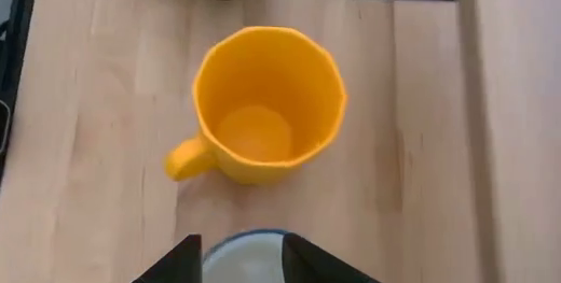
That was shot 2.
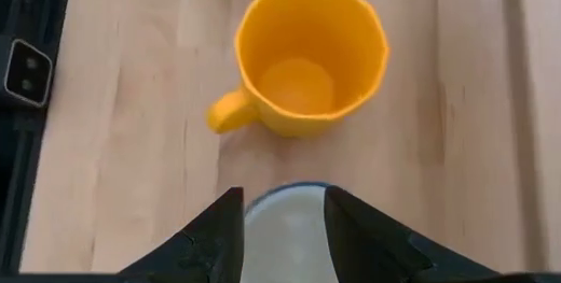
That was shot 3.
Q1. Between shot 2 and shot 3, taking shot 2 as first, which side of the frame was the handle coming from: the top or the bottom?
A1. the bottom

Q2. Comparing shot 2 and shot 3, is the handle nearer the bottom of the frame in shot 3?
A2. no

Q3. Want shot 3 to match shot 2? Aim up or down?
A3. up

